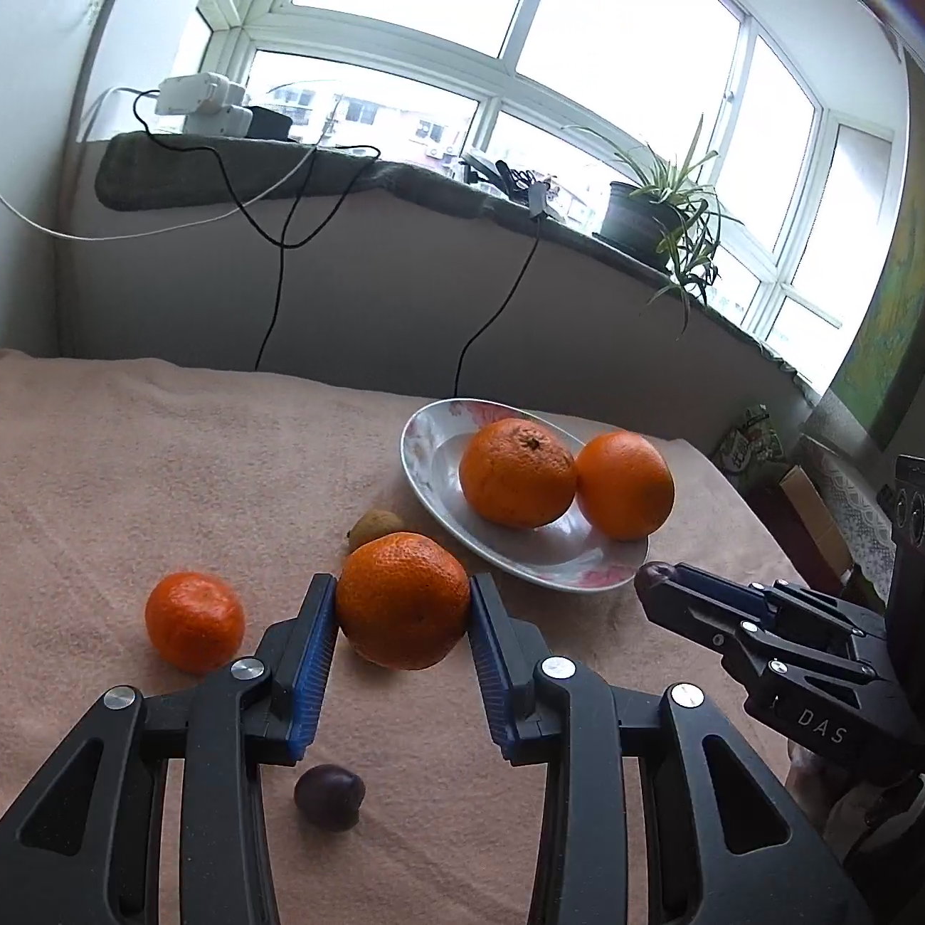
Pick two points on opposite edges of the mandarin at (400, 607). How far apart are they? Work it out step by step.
Real size ≈ 3.6 cm
Opposite edges: (385, 667), (420, 533)
Apparent size = √((420 − 385)² + (667 − 533)²) = 138 px
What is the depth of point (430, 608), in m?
0.10
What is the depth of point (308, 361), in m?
0.48
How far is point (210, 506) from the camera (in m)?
0.22
